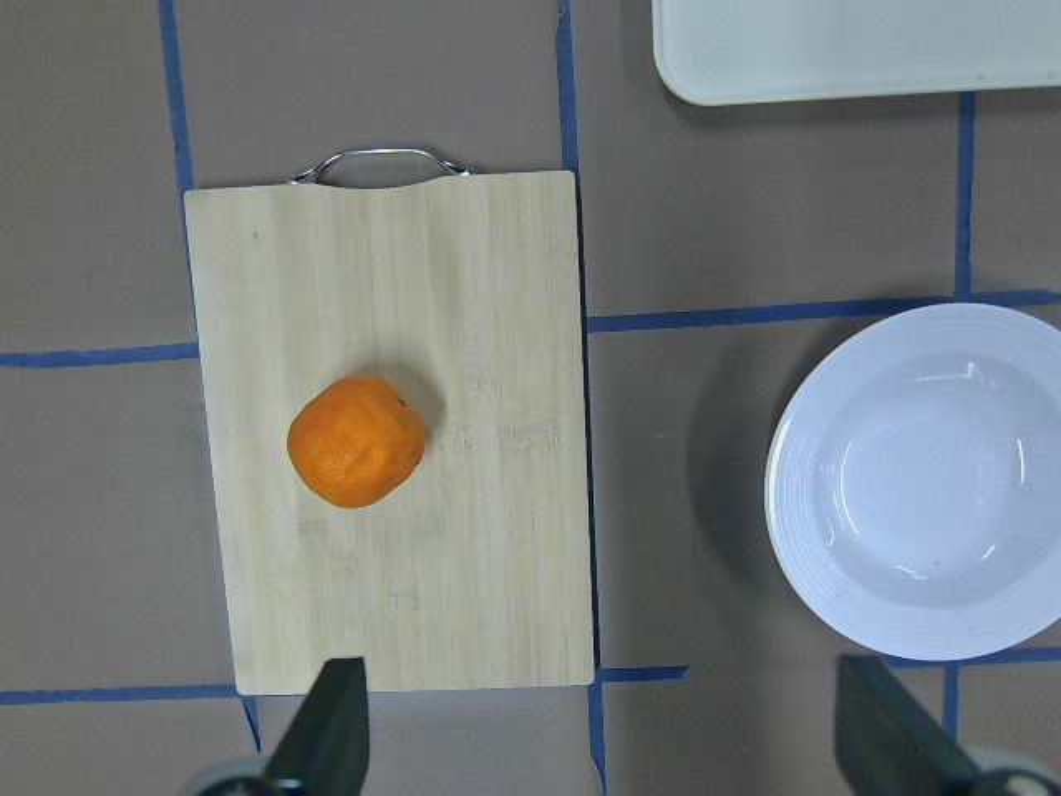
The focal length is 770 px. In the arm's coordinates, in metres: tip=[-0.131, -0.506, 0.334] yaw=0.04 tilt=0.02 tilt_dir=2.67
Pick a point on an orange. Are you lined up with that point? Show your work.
Orange: pixel (358, 441)
Where the gripper would land: (568, 439)
Gap right in the image ~ -0.115 m
Gap up in the image ~ 0.012 m
Image right, in the arm's axes = (cos(yaw), sin(yaw)) = (cos(0.04), sin(0.04)) = (0.999, 0.040)
Image up, in the arm's axes = (-sin(yaw), cos(yaw)) = (-0.040, 0.999)
Move = gap right * image right + gap up * image up = -0.115 * (0.999, 0.040) + 0.012 * (-0.040, 0.999) = (-0.115, 0.007) m
Target = tip + move = (-0.131, -0.506) + (-0.115, 0.007) = (-0.246, -0.499) m
Distance to move = sqrt((-0.115)**2 + 0.007**2) = 0.115 m
Lined up (within 0.02 m)? 0.115 >= 0.02, so no
